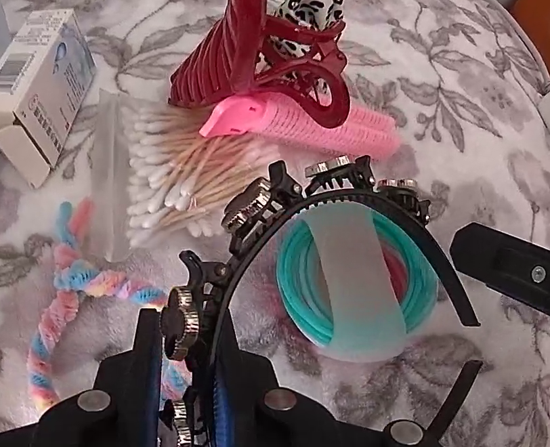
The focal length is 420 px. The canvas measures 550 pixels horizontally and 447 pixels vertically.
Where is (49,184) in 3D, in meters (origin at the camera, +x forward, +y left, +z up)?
(0.177, 0.106, 0.019)

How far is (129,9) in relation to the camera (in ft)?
0.778

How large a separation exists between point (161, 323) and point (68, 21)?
0.510ft

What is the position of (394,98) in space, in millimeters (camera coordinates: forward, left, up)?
(247, -78, 76)

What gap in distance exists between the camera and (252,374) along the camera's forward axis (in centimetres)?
9.2

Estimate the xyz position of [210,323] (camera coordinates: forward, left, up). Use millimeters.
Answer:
(97, 15, -24)

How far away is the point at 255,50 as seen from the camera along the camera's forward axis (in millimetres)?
118

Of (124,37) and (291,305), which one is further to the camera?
(124,37)

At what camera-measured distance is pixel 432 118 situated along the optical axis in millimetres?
249

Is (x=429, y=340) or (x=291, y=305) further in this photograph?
(x=429, y=340)

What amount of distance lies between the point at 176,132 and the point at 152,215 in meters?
0.039

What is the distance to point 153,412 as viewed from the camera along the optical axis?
0.255ft

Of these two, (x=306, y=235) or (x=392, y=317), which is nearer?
(x=392, y=317)

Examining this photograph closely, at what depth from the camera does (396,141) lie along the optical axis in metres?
0.211

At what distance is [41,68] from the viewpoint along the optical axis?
0.152m

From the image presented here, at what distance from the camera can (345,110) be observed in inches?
6.15

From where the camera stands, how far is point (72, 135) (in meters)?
0.191

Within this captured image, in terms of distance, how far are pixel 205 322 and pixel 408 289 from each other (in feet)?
0.299

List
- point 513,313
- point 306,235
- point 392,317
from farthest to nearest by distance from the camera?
point 513,313 > point 306,235 > point 392,317

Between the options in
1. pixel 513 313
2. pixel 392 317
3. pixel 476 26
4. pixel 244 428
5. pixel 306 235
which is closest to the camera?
pixel 244 428

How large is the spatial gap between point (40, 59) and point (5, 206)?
0.072m

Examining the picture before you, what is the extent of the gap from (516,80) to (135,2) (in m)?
0.312
